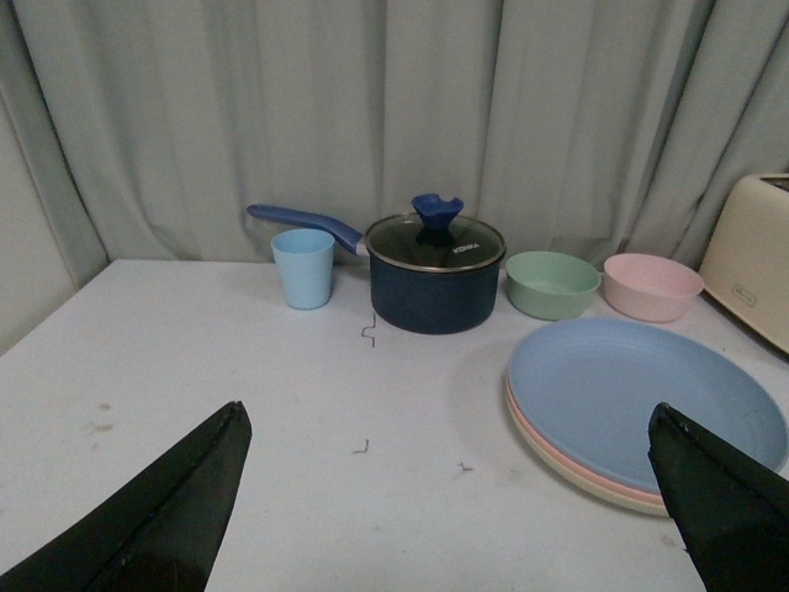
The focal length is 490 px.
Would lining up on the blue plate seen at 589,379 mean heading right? yep
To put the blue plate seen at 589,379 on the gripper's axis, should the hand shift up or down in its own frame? down
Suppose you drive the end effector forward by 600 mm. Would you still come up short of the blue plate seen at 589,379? nope
